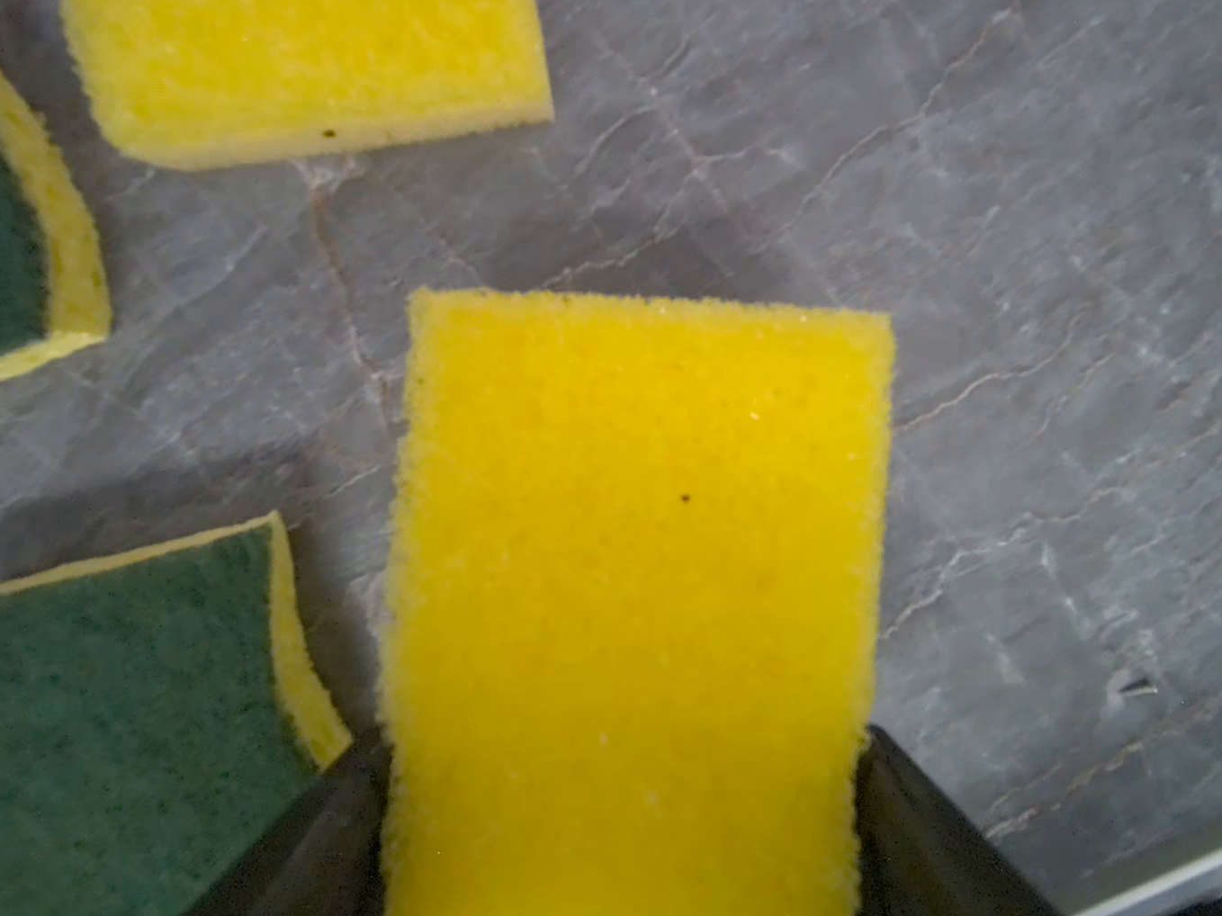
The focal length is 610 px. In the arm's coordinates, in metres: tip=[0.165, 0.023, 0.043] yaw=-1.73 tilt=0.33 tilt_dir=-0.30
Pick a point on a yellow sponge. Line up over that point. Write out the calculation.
Yellow sponge: pixel (273, 26)
Where the gripper would land: (610, 652)
Offset right in the picture ≈ -0.052 m
Offset up in the picture ≈ 0.106 m
Picture right, in the arm's axes = (cos(yaw), sin(yaw)) = (cos(-1.73), sin(-1.73)) = (-0.159, -0.987)
Picture up, in the arm's axes = (-sin(yaw), cos(yaw)) = (0.987, -0.159)
Move = offset right × picture right + offset up × picture up = -0.052 × (-0.159, -0.987) + 0.106 × (0.987, -0.159) = (0.113, 0.034) m
Target = tip + move = (0.165, 0.023) + (0.113, 0.034) = (0.278, 0.057) m
Distance to move = √(0.113² + 0.034²) = 0.118 m
Lined up before the move (within 0.02 m)? 0.118 ≥ 0.02, so no
